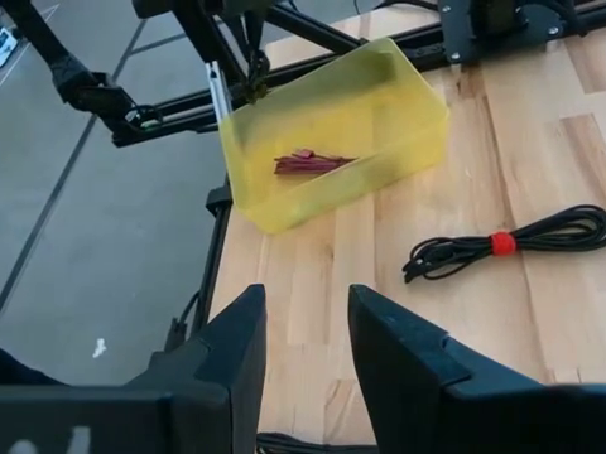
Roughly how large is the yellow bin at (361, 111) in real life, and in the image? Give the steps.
Real size ~ 25.8 cm
Edges: (230, 179), (432, 89)
Size in pixels = sqrt((432 - 230)**2 + (179 - 89)**2) = 221 px
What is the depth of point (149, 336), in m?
1.571
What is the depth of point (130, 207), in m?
2.051
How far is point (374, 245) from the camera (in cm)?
45.1
